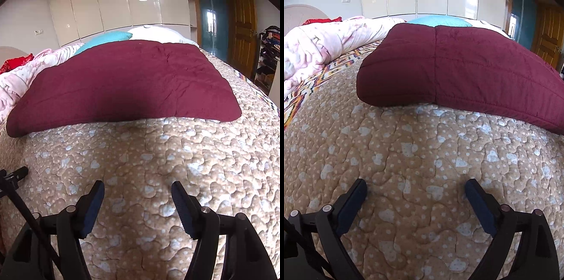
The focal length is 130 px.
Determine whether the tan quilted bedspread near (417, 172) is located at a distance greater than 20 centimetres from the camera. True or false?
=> False.
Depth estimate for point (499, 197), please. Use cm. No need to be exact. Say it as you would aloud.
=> Ten centimetres.
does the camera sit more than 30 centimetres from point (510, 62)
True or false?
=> False.
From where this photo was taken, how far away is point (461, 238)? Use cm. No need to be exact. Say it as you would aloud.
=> Eight centimetres.
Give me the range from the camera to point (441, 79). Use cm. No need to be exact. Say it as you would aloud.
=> Thirteen centimetres.
